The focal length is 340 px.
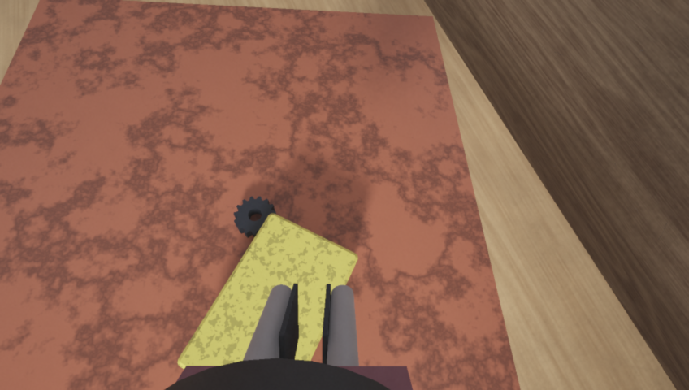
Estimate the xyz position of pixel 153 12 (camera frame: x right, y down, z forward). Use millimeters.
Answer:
(-185, -176, 332)

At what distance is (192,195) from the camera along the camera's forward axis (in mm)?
257

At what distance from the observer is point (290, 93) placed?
0.31 meters

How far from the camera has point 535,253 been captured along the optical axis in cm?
26.6

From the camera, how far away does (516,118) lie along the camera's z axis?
2.168 feet

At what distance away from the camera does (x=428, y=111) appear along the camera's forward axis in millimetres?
314

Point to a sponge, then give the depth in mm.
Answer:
(253, 285), 197 mm

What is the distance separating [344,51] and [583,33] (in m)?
0.39

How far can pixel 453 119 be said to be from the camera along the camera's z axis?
0.31 meters

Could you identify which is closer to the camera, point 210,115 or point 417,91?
point 210,115

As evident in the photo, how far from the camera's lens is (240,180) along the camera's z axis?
0.874 feet

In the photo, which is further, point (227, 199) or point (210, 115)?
point (210, 115)

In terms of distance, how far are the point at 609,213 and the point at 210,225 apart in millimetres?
585

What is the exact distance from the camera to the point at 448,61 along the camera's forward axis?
1.129 feet

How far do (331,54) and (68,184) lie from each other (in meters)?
0.24

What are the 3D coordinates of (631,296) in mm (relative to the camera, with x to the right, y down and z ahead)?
(451, 160, 539)

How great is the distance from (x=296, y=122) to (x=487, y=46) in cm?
55.4

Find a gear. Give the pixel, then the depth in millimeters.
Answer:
[249, 211], 247 millimeters

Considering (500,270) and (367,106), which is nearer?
(500,270)
